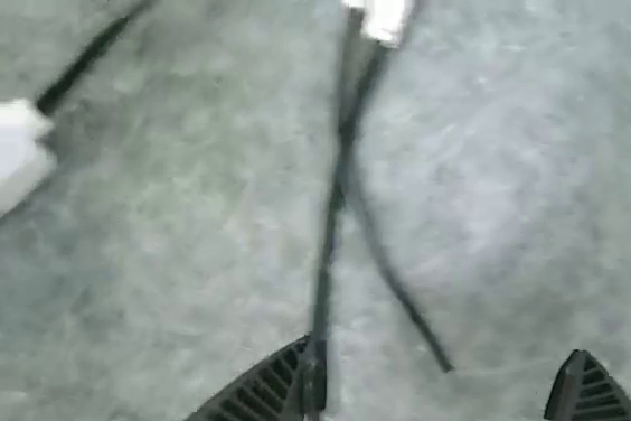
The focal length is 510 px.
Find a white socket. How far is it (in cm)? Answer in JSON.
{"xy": [17, 157], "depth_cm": 16.3}
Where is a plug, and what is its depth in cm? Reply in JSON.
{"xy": [380, 17], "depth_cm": 17.6}
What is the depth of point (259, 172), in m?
0.18
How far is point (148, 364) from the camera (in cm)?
17.3
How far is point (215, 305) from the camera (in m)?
0.17
